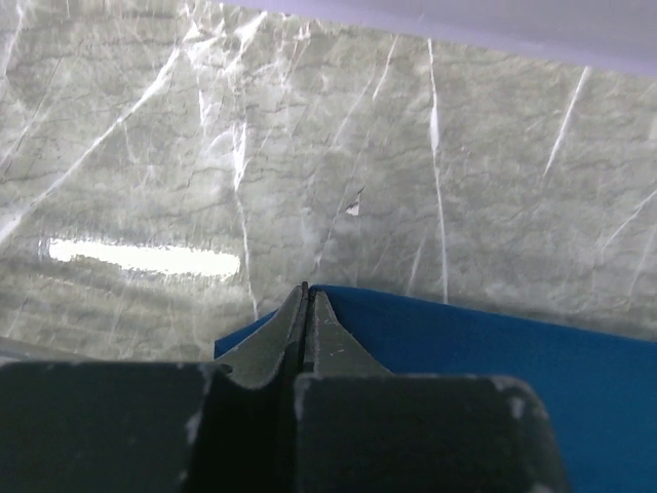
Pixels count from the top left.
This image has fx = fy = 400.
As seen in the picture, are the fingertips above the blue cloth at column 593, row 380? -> Yes.
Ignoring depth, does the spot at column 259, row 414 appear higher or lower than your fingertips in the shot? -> In the shot, the spot at column 259, row 414 appears lower than the fingertips.
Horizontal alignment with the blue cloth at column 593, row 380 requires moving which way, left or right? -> Relative to my fingers, the blue cloth at column 593, row 380 is on my right.
